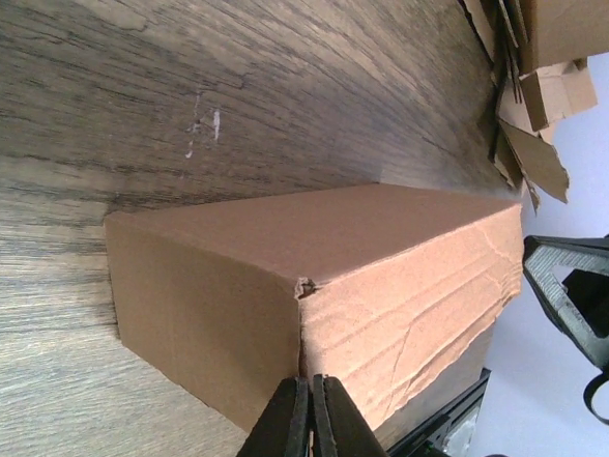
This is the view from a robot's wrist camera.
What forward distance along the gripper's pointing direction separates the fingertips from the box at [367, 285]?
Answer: It's 0.02 meters.
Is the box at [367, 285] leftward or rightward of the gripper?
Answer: right
